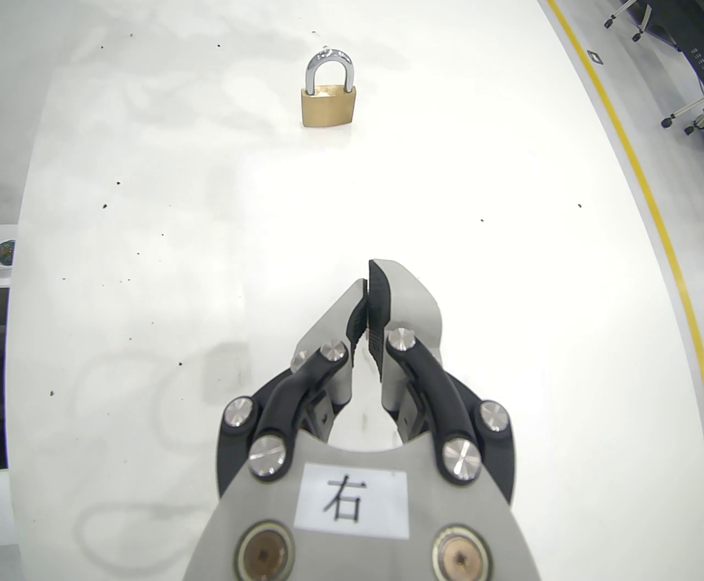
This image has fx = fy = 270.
Is the separation between the lock located at (328, 96) and the camera under 4 inches? Write 1 for yes and 0 for no.
=> 0
Guess how far point (378, 209) is from the lens. (Unit: inches) Round it. Say it as you would aloud.
=> nine inches
What's the depth of point (455, 154) in this frame? (Unit: inches) Round it. Say it as you would aloud.
=> ten inches
How far does the camera sit from point (384, 214)? (Unit: inches) Round it. Say it as you would aloud.
=> nine inches
Could you estimate how far point (614, 92) is from the camera? (Unit: inches) Round it. Say it as you would aloud.
=> sixty-five inches
